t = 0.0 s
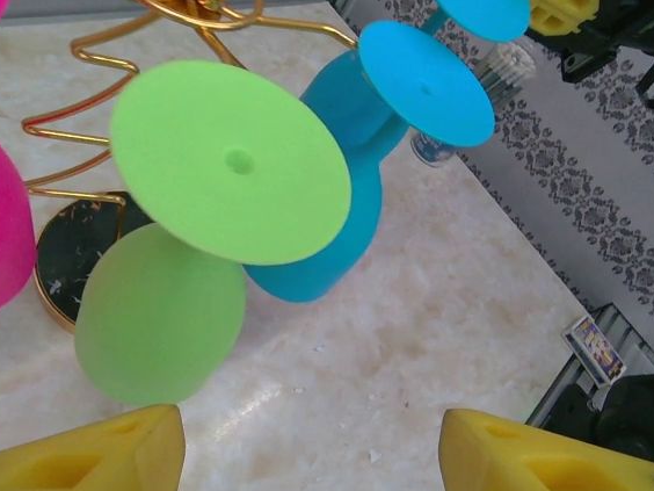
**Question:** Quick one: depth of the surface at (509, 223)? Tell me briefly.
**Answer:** I'd estimate 29.2 in.

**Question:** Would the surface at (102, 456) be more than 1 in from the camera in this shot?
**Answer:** Yes

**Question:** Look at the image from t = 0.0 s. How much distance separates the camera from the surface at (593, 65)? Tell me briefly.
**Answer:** Roughly 12.0 in from the viewpoint.

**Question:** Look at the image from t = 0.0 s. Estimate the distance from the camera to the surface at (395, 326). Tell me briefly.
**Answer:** The camera is 20.9 in from the surface at (395, 326).

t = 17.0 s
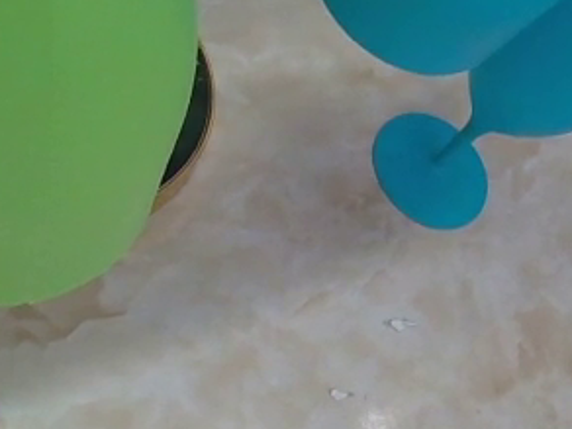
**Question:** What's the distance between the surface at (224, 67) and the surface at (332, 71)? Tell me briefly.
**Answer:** 2.5 in or so.

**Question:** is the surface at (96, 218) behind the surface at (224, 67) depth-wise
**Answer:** No

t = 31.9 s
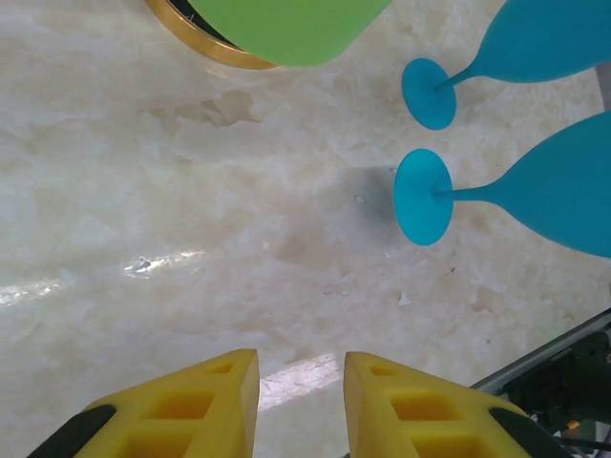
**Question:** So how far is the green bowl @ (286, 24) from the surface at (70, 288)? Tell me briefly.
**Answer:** Close to 7.5 in.

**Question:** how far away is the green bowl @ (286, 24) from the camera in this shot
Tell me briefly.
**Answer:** Maybe 4.7 in.

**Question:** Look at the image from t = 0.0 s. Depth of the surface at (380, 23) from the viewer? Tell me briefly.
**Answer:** The surface at (380, 23) sits about 8.5 in away.

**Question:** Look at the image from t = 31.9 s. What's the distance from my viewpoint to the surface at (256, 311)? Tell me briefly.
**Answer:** Estimated at 10.6 in.

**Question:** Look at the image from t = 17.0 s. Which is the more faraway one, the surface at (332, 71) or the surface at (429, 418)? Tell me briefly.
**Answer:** It's the surface at (332, 71).

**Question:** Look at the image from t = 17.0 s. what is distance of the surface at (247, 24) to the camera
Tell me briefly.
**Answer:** The camera is 17.4 in from the surface at (247, 24).

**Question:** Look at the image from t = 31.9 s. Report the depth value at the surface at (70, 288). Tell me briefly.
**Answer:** About 8.6 in.

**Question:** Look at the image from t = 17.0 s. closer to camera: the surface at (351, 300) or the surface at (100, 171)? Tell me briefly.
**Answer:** I'd say the surface at (100, 171).

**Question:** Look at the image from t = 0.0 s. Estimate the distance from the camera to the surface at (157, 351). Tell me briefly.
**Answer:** Depth: 7.5 in.

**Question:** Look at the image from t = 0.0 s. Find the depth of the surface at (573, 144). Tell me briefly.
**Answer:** It's roughly 28.1 in from the lens.

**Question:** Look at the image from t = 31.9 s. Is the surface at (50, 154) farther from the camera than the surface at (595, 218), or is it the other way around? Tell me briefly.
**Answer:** The surface at (50, 154) is the farther one.

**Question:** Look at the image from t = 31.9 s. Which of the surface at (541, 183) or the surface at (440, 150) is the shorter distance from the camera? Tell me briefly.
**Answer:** The surface at (541, 183), it seems.

